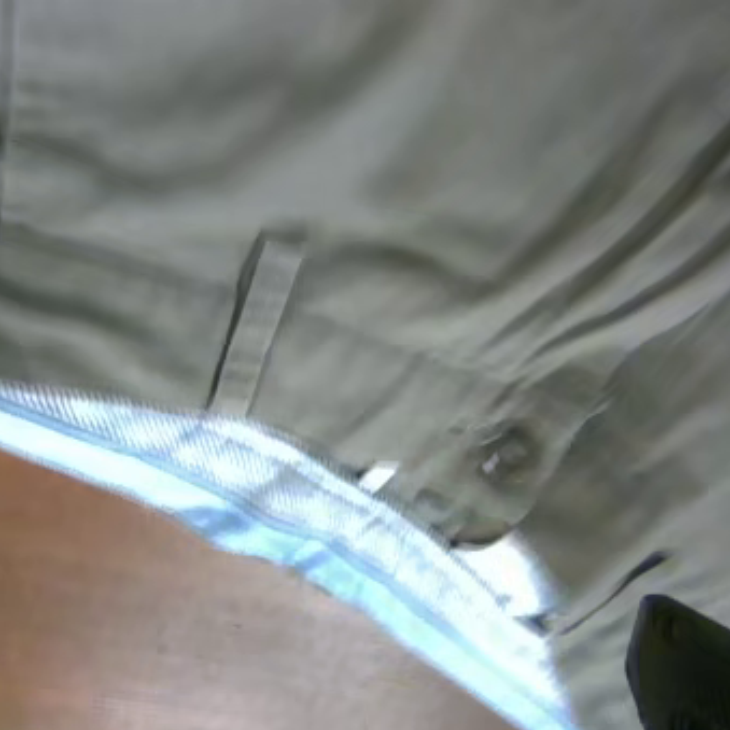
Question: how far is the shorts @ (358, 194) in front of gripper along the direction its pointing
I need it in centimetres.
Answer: Still 11.0 cm.

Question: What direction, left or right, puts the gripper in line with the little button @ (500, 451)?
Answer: The little button @ (500, 451)? right.

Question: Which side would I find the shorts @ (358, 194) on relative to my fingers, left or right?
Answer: That's right.

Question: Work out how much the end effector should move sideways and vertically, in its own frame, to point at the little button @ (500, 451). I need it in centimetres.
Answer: Go 6.6 cm to the right and 4.5 cm down.

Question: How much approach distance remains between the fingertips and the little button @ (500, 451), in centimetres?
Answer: Estimated 12.4 cm.

